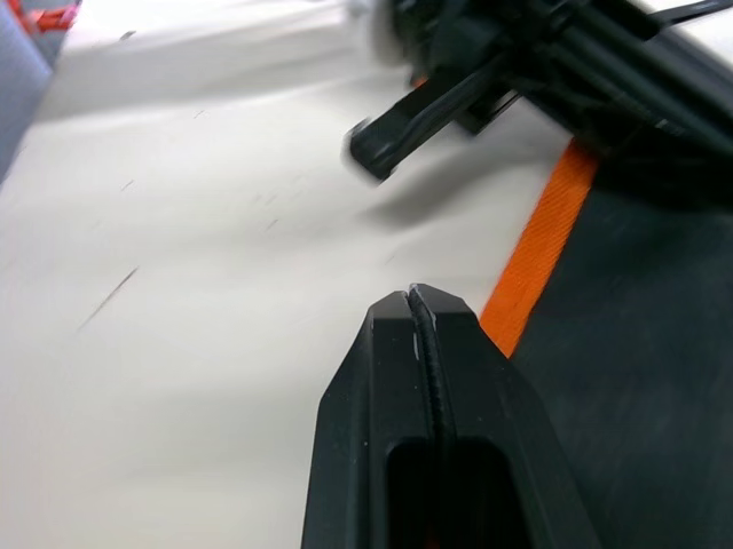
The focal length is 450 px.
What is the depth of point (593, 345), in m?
0.10
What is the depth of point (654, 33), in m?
0.11
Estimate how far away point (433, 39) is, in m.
0.12
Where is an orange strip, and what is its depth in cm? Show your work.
Pixel: (522, 280)
Endpoints: (520, 239), (558, 258)
Size in the image = √((558 - 520)² + (258 - 239)²) = 42 px
Actual size ≈ 1.0 cm
Depth = focal length × actual size / size in the image = 450 × 1.0 / 42 = 10.7 cm
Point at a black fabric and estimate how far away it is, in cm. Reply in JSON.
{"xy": [624, 351], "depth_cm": 9.9}
